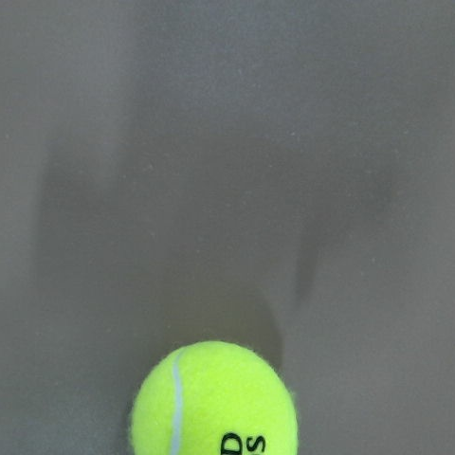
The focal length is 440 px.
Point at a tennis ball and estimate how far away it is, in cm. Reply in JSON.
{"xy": [213, 398], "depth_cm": 16.1}
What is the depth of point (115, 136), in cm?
20.3
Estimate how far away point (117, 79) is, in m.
0.200
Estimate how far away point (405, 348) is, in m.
0.217
